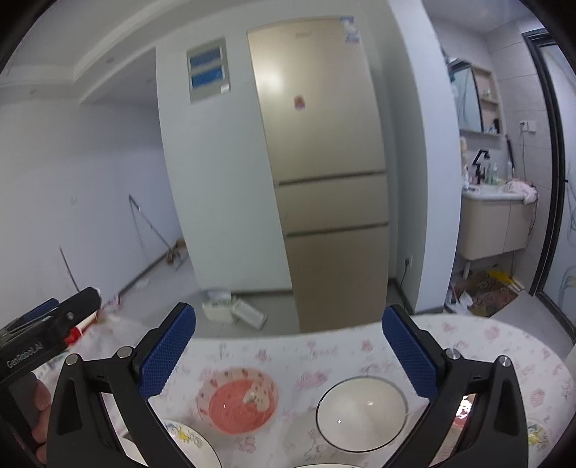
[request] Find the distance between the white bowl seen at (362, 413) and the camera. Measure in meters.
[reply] Estimated at 0.215 meters.
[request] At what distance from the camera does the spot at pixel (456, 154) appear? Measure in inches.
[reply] It's about 34.1 inches away.
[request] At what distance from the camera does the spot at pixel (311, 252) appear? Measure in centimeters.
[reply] Around 106.5 centimeters.
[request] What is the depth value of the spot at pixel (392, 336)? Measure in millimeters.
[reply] 91 millimeters from the camera.
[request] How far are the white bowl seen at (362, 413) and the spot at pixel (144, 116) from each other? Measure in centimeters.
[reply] Just about 377.1 centimeters.
